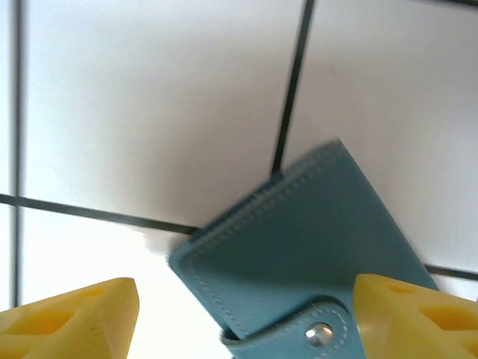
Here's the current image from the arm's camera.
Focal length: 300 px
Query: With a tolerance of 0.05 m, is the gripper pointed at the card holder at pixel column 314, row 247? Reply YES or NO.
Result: YES
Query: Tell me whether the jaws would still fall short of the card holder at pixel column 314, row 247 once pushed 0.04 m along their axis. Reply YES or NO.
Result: NO
